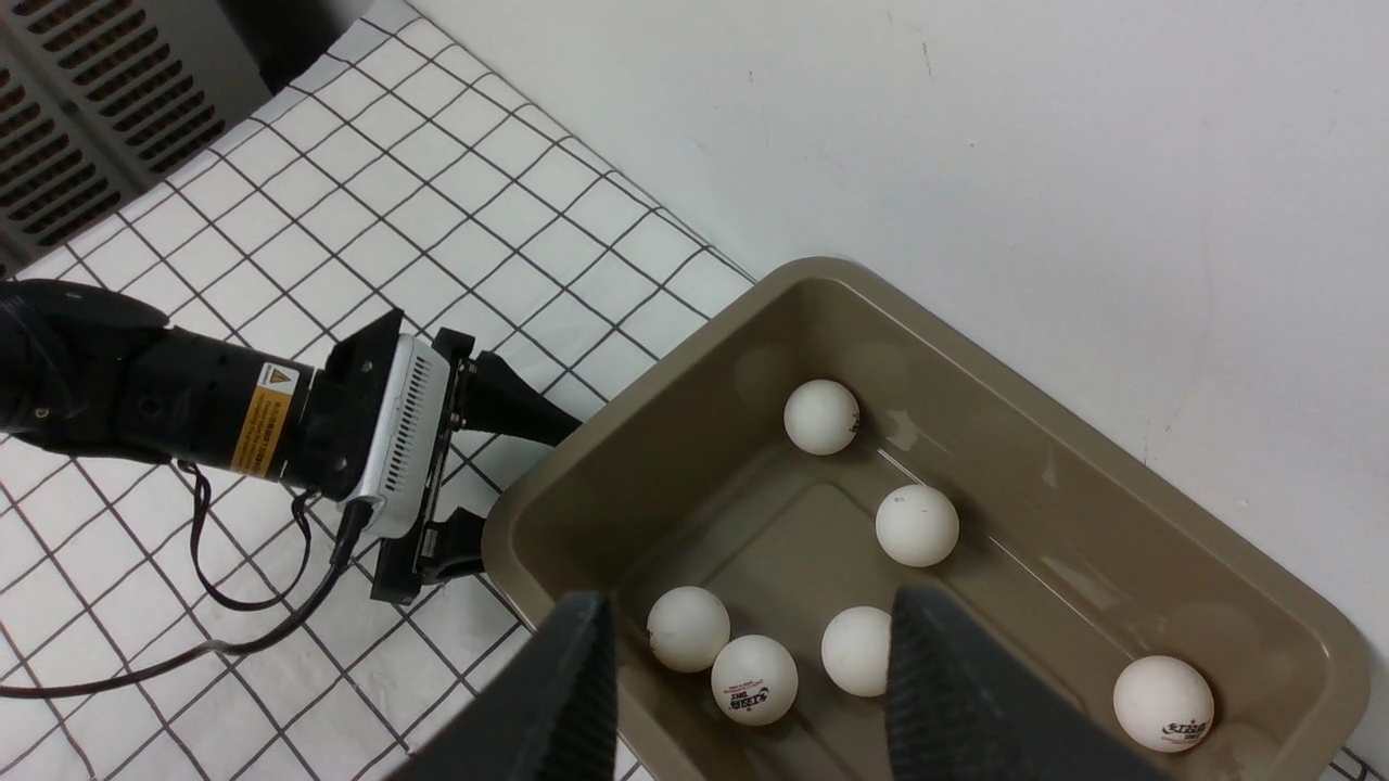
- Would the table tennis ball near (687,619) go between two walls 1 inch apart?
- no
